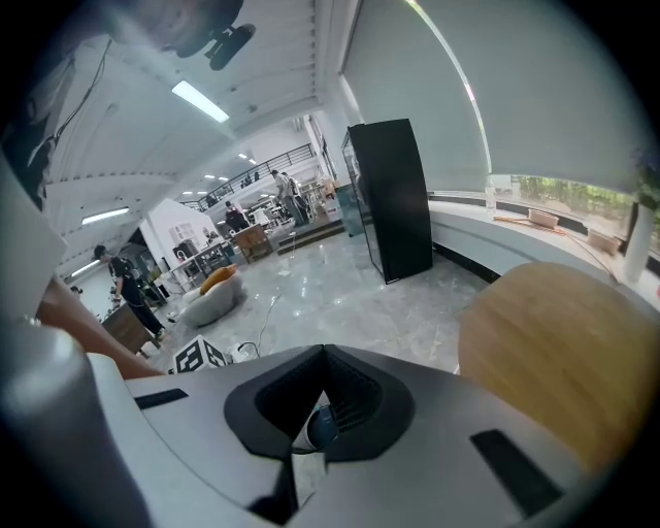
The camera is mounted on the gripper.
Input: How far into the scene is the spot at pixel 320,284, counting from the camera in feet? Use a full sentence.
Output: The range from the camera to the spot at pixel 320,284 is 4.8 ft.
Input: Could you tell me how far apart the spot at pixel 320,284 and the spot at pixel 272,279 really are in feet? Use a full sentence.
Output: The distance of the spot at pixel 320,284 from the spot at pixel 272,279 is about 2.6 ft.
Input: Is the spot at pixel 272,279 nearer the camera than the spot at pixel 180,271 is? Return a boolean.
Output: True
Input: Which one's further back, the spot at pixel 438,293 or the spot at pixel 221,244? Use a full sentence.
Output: Comparing the spot at pixel 221,244 and the spot at pixel 438,293, the more distant object is the spot at pixel 221,244.
